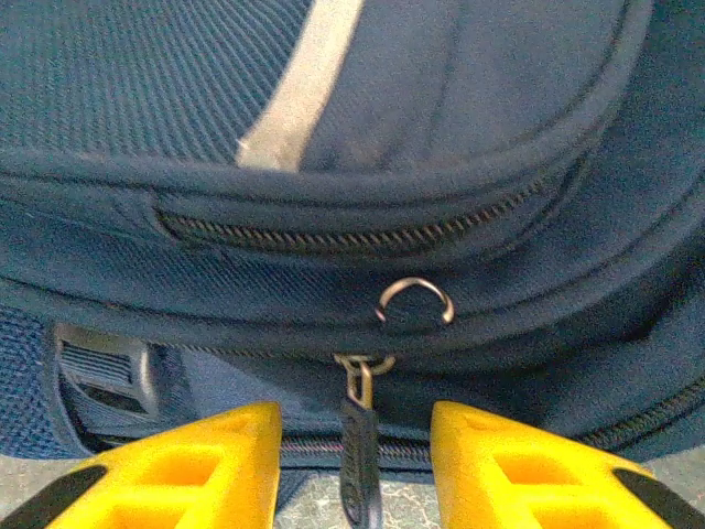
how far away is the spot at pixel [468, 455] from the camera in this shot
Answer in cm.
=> 6.9
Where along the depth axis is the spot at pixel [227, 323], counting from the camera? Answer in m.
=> 0.086
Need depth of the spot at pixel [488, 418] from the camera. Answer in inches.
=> 3.2
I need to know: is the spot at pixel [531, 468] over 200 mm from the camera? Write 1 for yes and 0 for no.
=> 0
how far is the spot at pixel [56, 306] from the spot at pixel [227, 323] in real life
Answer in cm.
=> 3.4
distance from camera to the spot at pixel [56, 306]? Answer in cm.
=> 8.6
